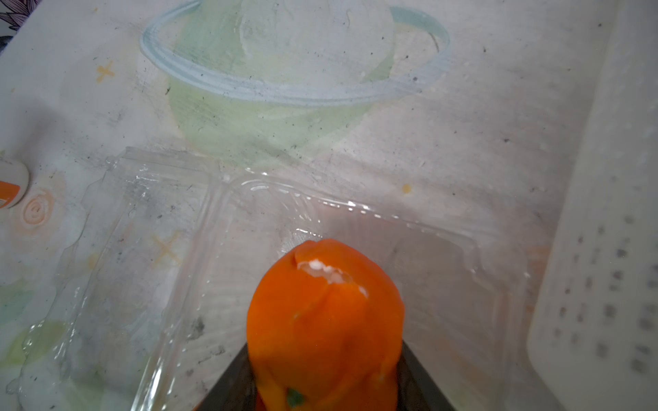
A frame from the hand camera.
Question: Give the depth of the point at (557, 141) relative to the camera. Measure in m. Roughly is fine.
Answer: Close to 0.14 meters.

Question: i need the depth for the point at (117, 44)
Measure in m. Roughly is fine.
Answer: Looks like 0.22 meters.

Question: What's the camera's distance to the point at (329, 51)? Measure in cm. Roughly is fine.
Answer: The depth is 18 centimeters.

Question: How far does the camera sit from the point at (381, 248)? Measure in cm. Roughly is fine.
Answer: Its depth is about 15 centimeters.

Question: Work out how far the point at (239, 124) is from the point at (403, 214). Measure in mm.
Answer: Estimated: 137 millimeters.

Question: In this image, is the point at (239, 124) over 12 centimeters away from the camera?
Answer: yes

